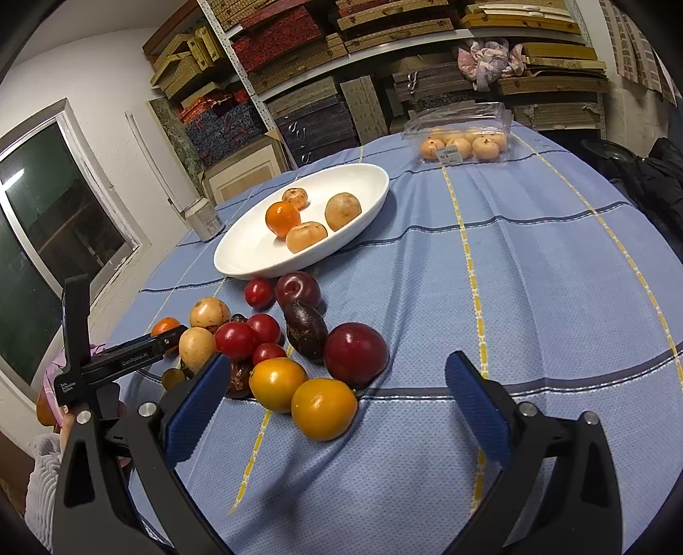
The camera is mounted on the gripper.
**Question:** The spot at pixel (300, 236) — depth?
1) 26.4 centimeters 2) 13.2 centimeters
**Answer:** 1

**Question:** Tell me which of the spot at pixel (477, 332) and the spot at pixel (146, 275) sits nearer to the lens.
1) the spot at pixel (146, 275) 2) the spot at pixel (477, 332)
**Answer:** 2

**Question:** Give the depth of the spot at pixel (222, 326) relative to the camera.
1) 36.8 centimeters 2) 18.6 centimeters
**Answer:** 2

**Question:** depth from camera for the spot at pixel (406, 438)
1) 22.5 centimeters 2) 12.7 centimeters 3) 7.1 centimeters 4) 4.0 centimeters
**Answer:** 2

**Question:** Any idea how far the spot at pixel (406, 438) is from the spot at pixel (286, 365)?
1) 4.4 centimeters 2) 8.7 centimeters 3) 2.2 centimeters
**Answer:** 2

